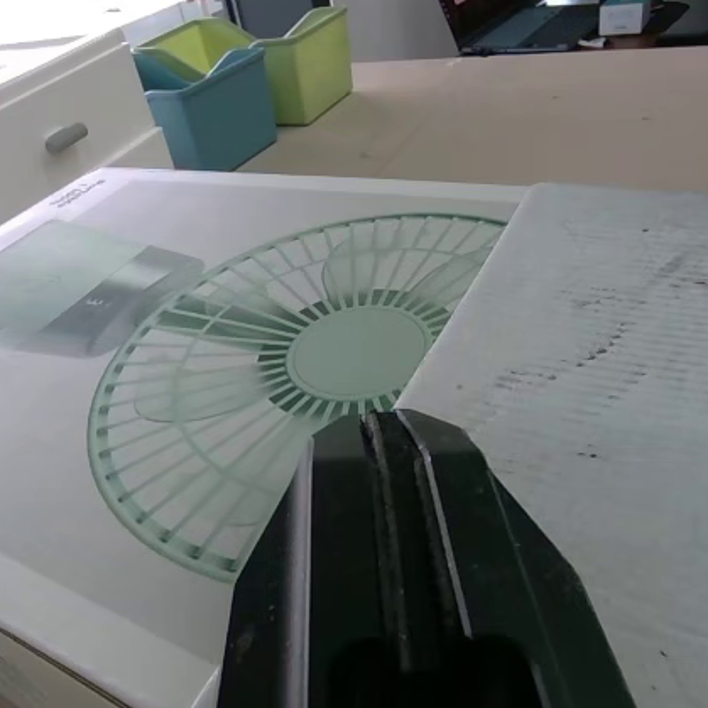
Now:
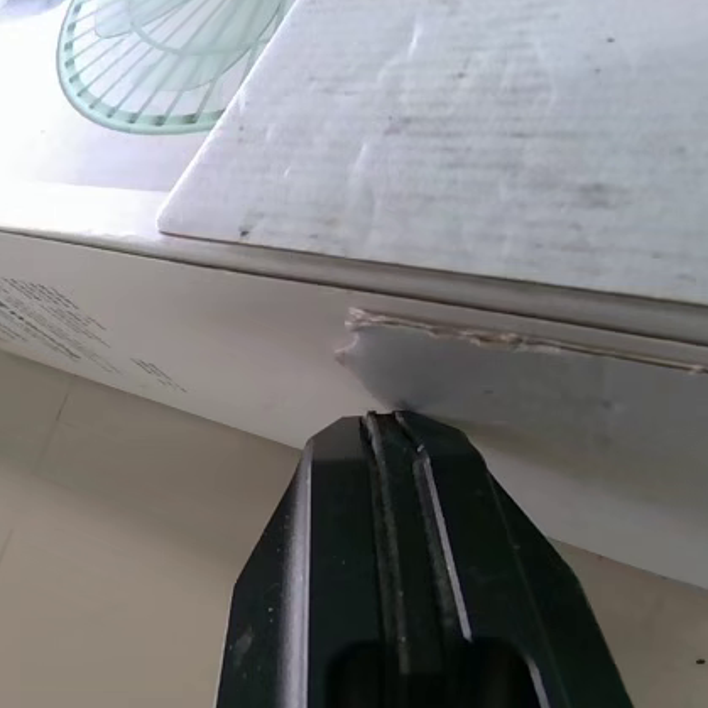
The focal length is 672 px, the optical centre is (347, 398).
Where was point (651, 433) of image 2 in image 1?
out of view
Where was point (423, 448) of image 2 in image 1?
on the gripper
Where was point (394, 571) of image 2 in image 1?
on the gripper
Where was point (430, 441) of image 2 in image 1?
on the gripper
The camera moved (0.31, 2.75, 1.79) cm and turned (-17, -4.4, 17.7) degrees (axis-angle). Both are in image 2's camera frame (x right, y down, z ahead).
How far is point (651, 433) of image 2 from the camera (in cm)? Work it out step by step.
Match in image 1: out of view, so can't triangulate
Depth by eye ≈ 7.5 cm
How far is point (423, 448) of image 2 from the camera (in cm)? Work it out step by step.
Match in image 1: it moves with the camera, so can't triangulate
Depth by eye ≈ 8.1 cm
